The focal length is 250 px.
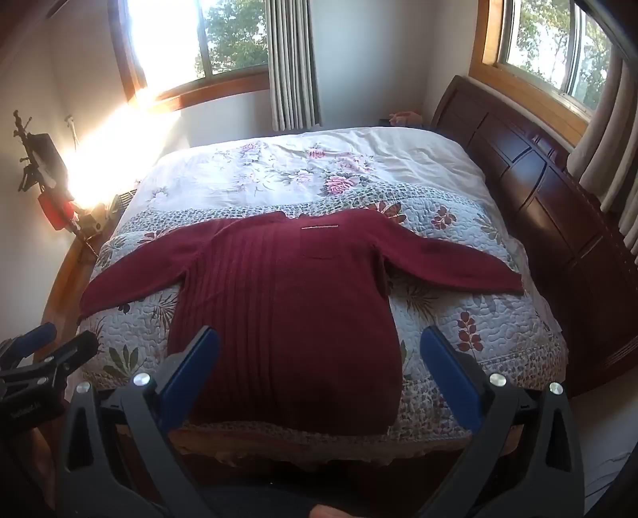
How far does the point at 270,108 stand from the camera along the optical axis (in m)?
1.711

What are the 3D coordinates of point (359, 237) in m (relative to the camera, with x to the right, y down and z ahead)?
(0.086, -0.054, 0.539)

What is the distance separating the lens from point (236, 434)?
0.464 m

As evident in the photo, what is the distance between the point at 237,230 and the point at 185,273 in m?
0.164

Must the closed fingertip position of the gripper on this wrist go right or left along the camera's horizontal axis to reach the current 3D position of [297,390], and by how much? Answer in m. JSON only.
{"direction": "left", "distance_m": 0.040}

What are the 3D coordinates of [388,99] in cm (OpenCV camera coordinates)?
(56.9, -137.1, 168.0)

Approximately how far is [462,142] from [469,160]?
28.3cm

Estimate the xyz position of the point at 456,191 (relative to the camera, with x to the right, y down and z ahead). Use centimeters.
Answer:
(57.6, -29.8, 89.3)

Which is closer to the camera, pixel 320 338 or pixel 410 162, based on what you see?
pixel 320 338

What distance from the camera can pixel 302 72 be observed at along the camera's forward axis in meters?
1.388

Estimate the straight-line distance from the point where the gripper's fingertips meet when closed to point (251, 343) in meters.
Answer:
0.317

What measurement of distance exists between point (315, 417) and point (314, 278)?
268 millimetres

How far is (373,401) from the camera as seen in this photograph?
0.382m

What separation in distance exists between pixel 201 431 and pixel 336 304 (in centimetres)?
47.2

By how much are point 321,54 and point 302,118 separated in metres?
0.559

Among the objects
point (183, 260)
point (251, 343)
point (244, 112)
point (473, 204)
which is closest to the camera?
point (251, 343)

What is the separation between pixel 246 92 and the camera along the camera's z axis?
158.6 cm

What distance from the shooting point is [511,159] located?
31.45 inches

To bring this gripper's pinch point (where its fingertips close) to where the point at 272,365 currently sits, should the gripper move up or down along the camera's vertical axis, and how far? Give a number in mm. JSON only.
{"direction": "down", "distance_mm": 140}

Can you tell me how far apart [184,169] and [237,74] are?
1032mm

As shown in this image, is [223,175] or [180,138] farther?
[180,138]

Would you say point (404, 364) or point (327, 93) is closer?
point (404, 364)

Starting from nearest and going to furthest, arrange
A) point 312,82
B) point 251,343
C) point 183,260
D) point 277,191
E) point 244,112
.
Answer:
point 251,343 → point 183,260 → point 277,191 → point 312,82 → point 244,112

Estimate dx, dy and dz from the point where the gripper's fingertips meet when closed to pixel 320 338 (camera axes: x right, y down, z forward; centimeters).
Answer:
(-0.2, 9.7, 28.4)

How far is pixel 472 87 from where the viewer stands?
38.13 inches

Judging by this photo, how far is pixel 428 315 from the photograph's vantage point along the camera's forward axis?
1.711 feet

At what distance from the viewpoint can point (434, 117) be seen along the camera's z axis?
135.9 centimetres
